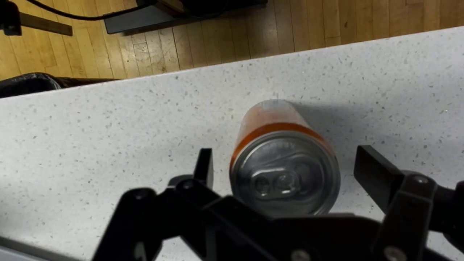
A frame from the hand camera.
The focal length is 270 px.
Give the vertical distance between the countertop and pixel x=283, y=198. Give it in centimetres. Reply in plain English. Pixel x=283, y=198 is 10.3 cm above the countertop.
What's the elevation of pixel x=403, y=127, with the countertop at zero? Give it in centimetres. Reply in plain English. Measured up from the countertop, pixel x=403, y=127 is at 0.0 cm.
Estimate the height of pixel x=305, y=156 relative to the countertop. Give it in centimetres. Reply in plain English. Relative to the countertop, the height of pixel x=305, y=156 is 10.3 cm.
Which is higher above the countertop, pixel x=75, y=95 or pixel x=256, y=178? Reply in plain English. Of pixel x=75, y=95 and pixel x=256, y=178, pixel x=256, y=178 is higher.
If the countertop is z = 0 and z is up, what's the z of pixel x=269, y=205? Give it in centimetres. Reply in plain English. Pixel x=269, y=205 is 10.3 cm above the countertop.
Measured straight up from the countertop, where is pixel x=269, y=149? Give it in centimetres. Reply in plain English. Measured up from the countertop, pixel x=269, y=149 is at 10.2 cm.
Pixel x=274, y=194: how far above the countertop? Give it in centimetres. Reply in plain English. Pixel x=274, y=194 is 10.5 cm above the countertop.
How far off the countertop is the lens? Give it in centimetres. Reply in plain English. The camera is 22.6 cm above the countertop.
